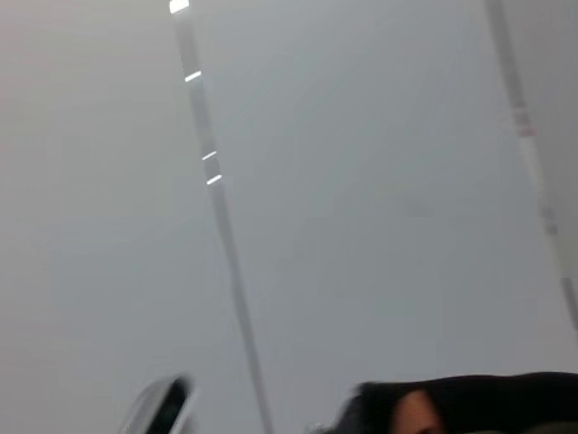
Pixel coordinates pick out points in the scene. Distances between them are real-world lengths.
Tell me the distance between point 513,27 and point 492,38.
roughly 3.0 cm

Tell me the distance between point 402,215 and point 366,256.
roughly 7.1 cm

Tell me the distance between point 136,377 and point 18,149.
roughly 29.3 cm

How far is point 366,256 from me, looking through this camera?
roughly 93.9 cm

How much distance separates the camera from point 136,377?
roughly 87.0 cm

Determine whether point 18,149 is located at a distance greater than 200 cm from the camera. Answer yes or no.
no

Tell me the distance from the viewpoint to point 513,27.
roughly 99.6 cm

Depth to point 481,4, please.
roughly 101.9 cm

